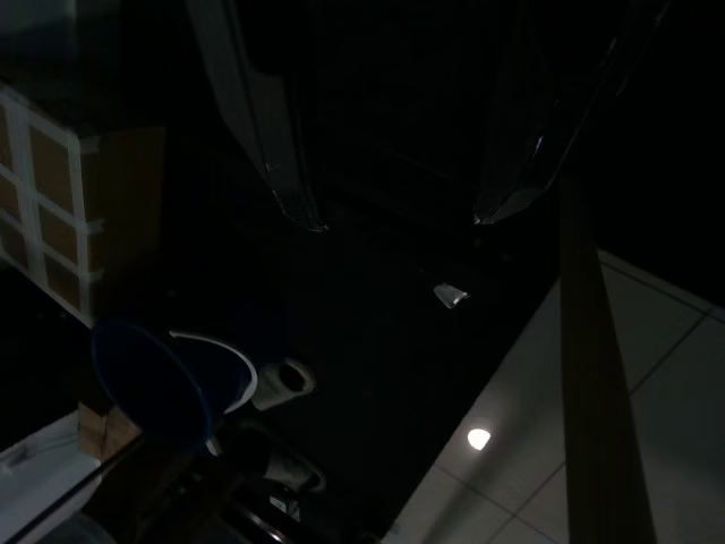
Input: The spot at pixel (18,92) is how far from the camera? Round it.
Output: about 69 cm
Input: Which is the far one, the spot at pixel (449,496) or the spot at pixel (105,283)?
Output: the spot at pixel (449,496)
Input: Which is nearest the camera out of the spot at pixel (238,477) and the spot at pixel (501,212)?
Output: the spot at pixel (501,212)
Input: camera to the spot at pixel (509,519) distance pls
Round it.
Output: about 98 cm
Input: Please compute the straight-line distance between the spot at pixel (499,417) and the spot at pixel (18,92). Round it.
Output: about 100 cm
